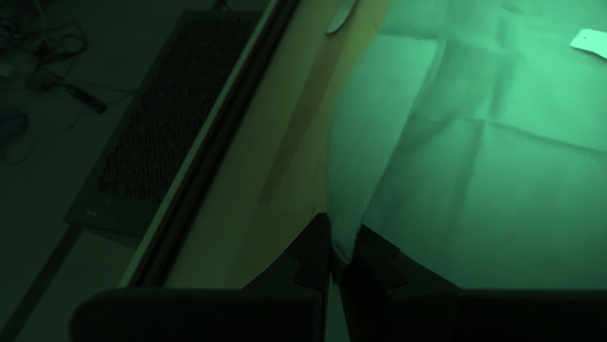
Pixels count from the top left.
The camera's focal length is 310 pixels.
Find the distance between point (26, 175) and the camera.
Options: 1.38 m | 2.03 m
1.38 m
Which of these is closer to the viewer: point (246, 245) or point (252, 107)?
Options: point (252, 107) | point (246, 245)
point (246, 245)
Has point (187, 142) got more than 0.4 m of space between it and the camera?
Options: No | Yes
Yes
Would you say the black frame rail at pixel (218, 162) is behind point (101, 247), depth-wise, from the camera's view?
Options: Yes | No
No
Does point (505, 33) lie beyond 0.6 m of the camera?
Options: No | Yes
No
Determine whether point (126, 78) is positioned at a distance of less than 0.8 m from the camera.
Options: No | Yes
No
